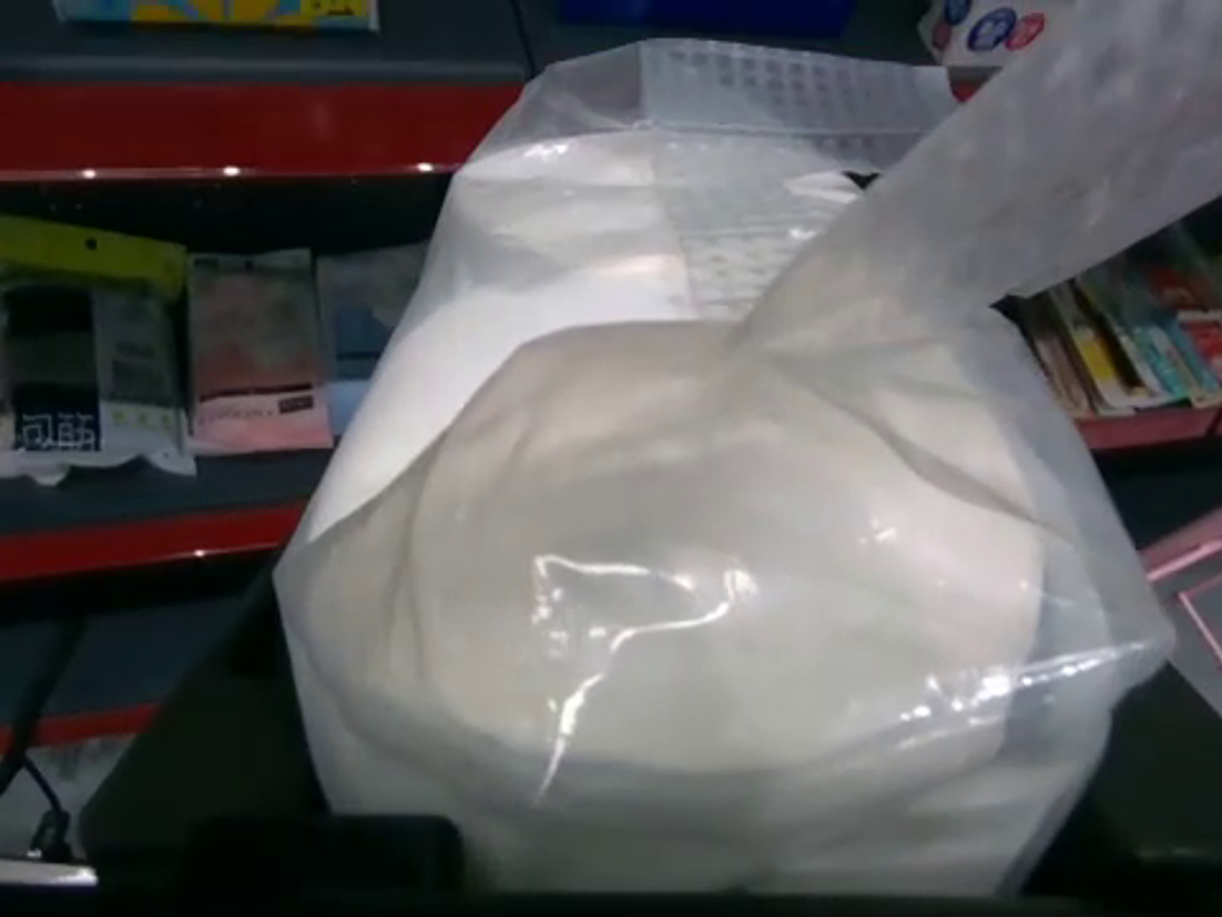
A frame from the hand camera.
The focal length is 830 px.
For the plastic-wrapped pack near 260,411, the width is 112 millimeters.
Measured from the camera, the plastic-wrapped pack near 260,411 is 701 millimeters away.
